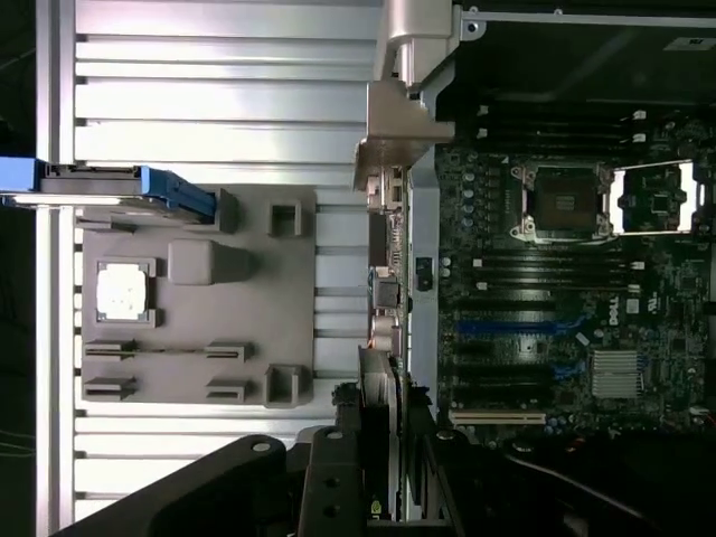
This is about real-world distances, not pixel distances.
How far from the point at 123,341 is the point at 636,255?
48.3 cm

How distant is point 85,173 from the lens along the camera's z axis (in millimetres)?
266

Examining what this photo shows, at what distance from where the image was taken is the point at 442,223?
1.326 ft

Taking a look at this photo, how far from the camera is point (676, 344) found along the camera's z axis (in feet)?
1.35

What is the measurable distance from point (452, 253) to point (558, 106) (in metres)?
0.17

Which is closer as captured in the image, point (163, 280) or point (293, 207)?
point (293, 207)

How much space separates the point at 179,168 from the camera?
1.375ft

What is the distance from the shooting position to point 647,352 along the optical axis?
1.345 ft

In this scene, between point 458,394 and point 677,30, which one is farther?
point 458,394

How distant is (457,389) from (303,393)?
0.470 ft

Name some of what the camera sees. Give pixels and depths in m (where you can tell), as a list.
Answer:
- gpu (386,281)
- motherboard (559,314): 0.407 m

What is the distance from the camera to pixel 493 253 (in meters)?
0.40

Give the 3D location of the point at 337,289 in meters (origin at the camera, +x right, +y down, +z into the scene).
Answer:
(-0.019, 0.015, 0.422)

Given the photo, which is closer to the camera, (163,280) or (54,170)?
(54,170)

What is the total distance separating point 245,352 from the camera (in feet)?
1.30

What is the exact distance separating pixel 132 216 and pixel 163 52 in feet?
0.54

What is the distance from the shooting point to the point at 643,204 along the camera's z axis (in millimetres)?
408

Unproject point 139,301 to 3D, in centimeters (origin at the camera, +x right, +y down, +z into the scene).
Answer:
(-19.7, 2.5, 39.7)
